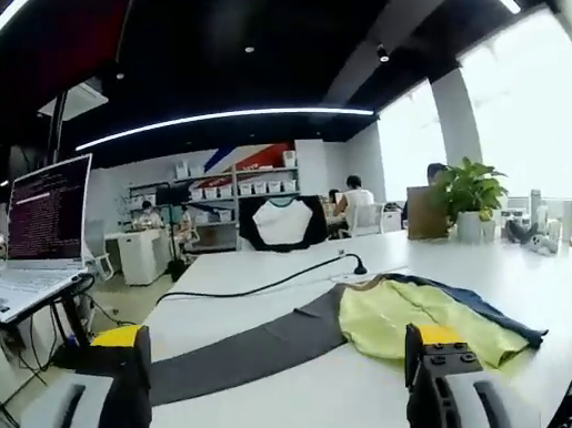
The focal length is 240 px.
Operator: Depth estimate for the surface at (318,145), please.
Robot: Approximately 18 ft.
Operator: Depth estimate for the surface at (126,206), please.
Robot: Approximately 16 ft.
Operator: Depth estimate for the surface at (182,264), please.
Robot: Approximately 11 ft.
